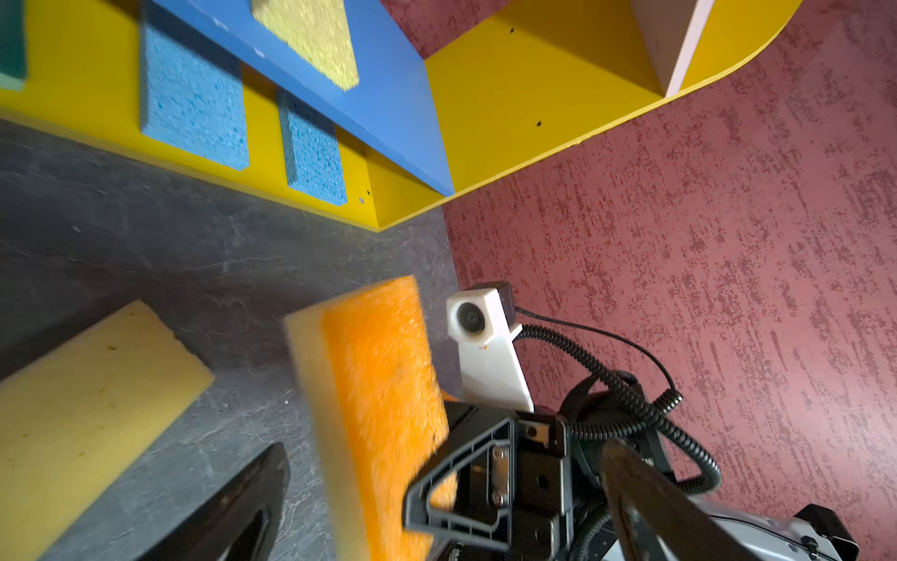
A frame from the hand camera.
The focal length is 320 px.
If the yellow sponge seen at (x=309, y=24) were shoved to the left across the picture, would it head toward the middle or the edge?
[A] the middle
[B] the edge
Answer: [B]
Which direction, as seen by the camera, would carry the yellow sponge seen at (x=309, y=24) toward the smooth pale yellow foam block seen at (x=88, y=404) rather than away from it: left or right?
[A] right
[B] left
Answer: [B]
